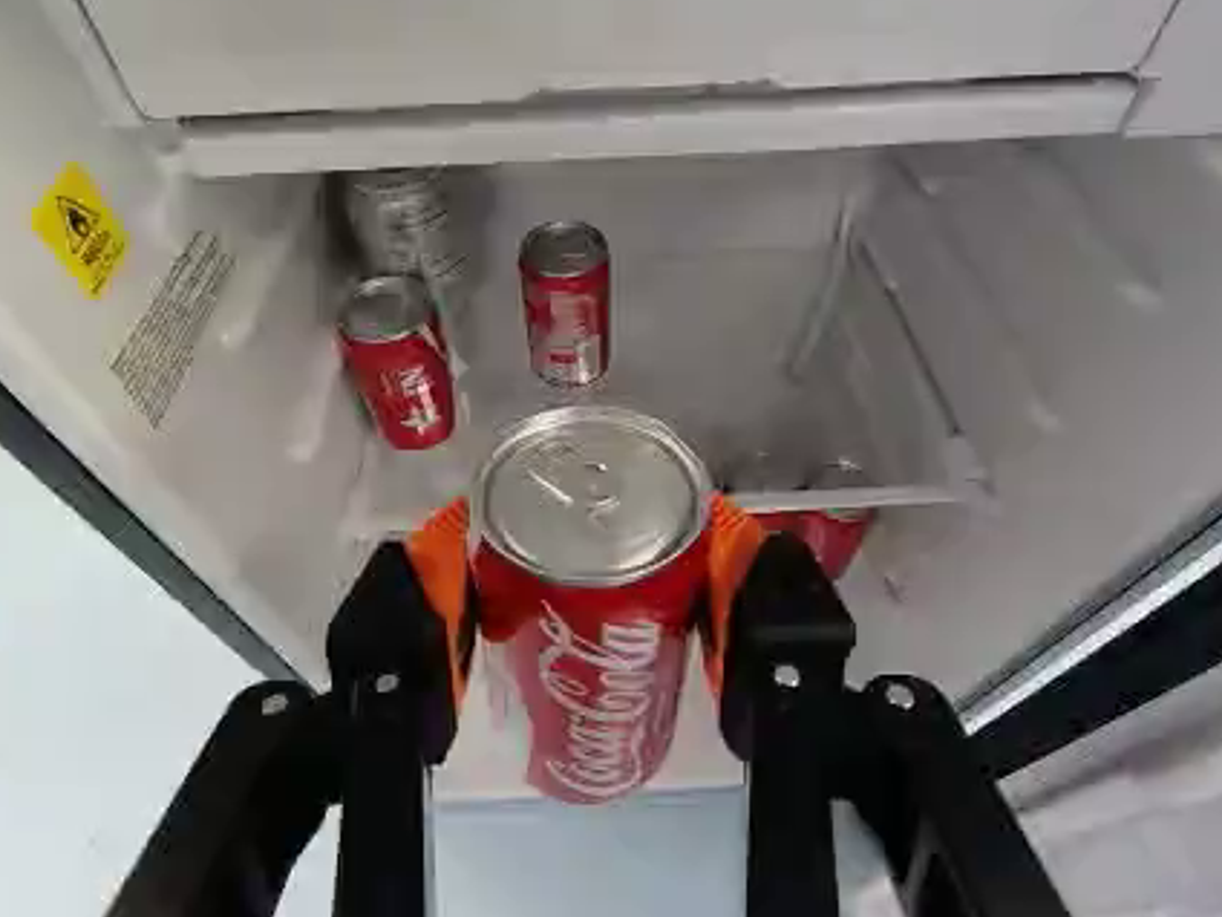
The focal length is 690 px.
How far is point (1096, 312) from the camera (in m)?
0.317
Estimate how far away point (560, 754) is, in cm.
18.6
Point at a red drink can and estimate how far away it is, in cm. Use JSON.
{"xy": [393, 341], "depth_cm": 38.7}
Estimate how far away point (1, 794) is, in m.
0.665
